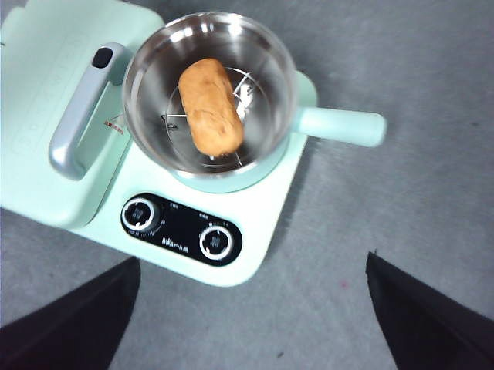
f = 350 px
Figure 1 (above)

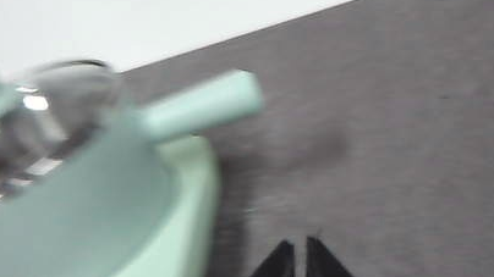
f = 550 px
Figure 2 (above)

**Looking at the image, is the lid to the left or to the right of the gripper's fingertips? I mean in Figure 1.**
Left

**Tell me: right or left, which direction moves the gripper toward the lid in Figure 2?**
Left

